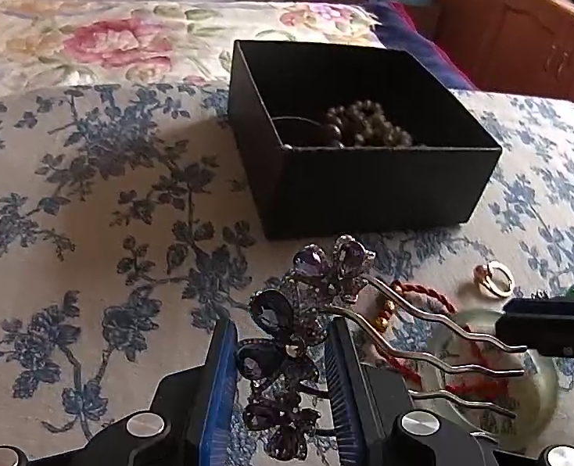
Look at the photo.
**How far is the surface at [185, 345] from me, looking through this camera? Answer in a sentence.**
The camera is 20 centimetres from the surface at [185, 345].

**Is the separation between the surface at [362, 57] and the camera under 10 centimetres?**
no

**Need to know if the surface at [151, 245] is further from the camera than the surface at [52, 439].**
yes

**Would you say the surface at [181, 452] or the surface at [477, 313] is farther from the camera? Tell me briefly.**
The surface at [477, 313], by depth.

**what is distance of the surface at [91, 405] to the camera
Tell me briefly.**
Depth: 17 centimetres.

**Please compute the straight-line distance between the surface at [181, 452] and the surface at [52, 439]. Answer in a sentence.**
The distance is about 11 centimetres.

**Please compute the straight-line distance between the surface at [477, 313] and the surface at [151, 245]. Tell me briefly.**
About 17 centimetres apart.

